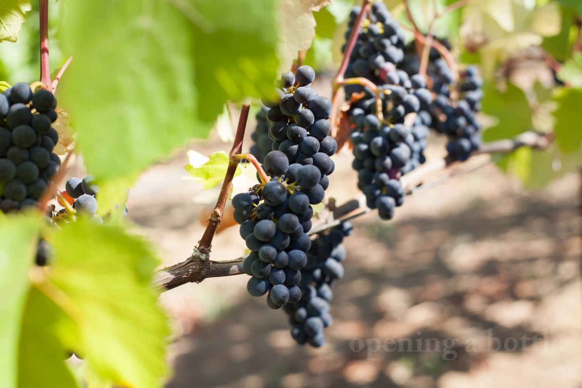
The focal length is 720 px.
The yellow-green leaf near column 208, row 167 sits 49 centimeters from the camera.
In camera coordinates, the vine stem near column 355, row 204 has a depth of 55 centimeters.
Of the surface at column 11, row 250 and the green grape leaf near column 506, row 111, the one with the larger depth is the green grape leaf near column 506, row 111.
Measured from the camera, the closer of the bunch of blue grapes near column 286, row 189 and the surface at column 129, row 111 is the surface at column 129, row 111.
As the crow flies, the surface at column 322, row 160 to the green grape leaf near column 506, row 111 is 45 centimeters.
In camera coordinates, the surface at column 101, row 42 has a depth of 35 centimeters.
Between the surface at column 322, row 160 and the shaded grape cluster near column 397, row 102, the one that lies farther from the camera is the shaded grape cluster near column 397, row 102.
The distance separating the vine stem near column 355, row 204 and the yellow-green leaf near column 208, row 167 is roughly 12 centimeters.
